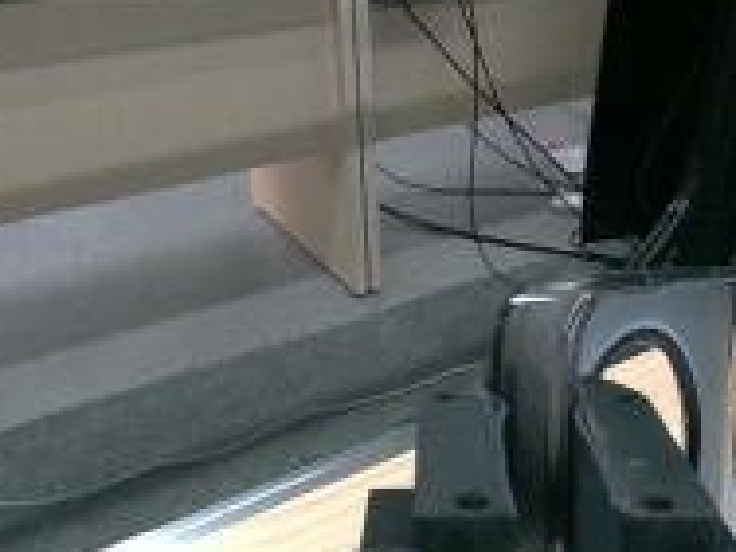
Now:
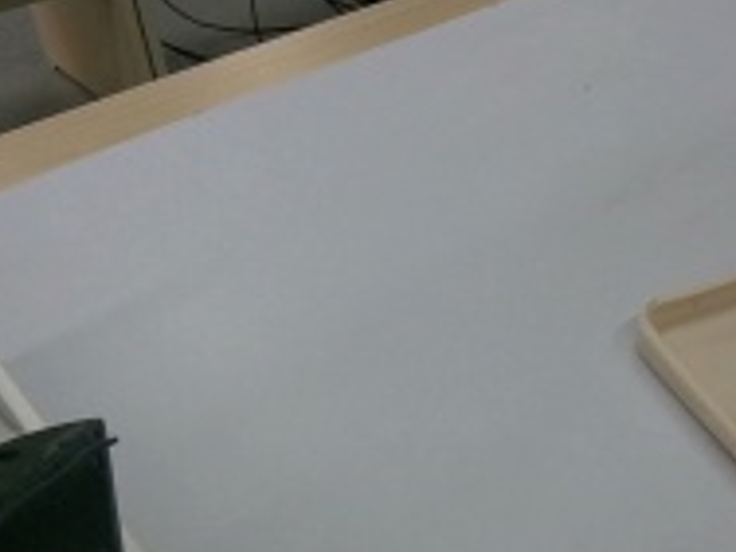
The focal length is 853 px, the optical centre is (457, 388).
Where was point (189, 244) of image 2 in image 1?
out of view
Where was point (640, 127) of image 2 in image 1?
out of view
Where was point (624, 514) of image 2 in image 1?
out of view
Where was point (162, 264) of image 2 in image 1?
out of view
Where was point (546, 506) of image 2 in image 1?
out of view
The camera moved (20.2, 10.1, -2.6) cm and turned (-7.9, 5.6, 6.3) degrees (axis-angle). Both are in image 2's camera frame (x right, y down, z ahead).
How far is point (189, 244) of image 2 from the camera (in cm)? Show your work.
Match in image 1: out of view, so can't triangulate
Estimated depth ~ 33.4 cm
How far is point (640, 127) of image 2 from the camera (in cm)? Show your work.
Match in image 1: out of view, so can't triangulate
Estimated depth ~ 39.9 cm
